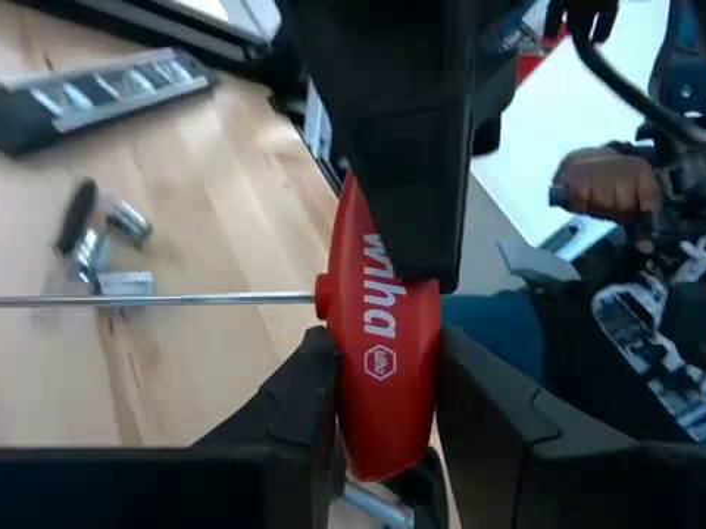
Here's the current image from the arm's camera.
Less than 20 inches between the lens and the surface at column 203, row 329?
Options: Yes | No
Yes

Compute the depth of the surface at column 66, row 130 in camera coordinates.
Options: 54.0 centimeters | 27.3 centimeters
27.3 centimeters

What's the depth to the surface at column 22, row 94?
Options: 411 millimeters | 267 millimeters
267 millimeters

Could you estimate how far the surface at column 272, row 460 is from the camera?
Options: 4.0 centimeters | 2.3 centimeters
4.0 centimeters

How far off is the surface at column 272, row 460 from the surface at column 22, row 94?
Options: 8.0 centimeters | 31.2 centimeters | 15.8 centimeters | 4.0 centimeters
31.2 centimeters

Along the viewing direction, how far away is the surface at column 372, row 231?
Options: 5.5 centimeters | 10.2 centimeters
10.2 centimeters

